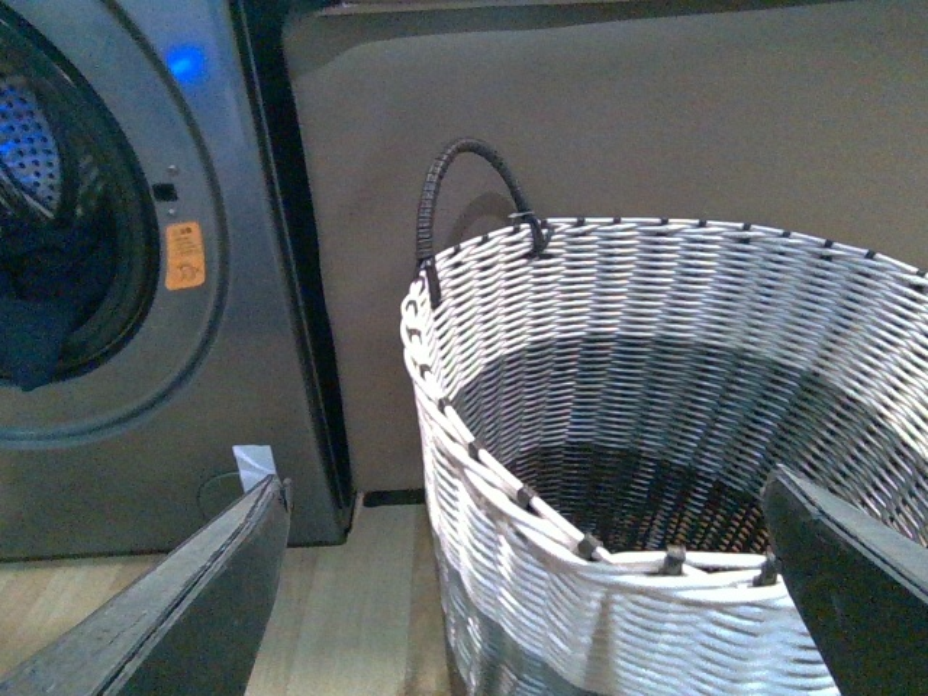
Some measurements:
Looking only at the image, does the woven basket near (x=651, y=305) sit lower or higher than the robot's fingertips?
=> In the image, the woven basket near (x=651, y=305) appears higher than the robot's fingertips.
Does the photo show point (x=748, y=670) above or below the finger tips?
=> In the photo, point (x=748, y=670) is below the finger tips.
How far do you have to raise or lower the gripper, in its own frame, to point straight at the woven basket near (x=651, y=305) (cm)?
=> For the arm to point straight at the woven basket near (x=651, y=305), its up/down shift in the tool frame is 12 cm down.
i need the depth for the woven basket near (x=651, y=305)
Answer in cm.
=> The camera sees the woven basket near (x=651, y=305) at a depth of 45 cm.
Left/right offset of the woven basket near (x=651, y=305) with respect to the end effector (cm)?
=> For the fingers to line up with the woven basket near (x=651, y=305), the hand should shift 14 cm right.
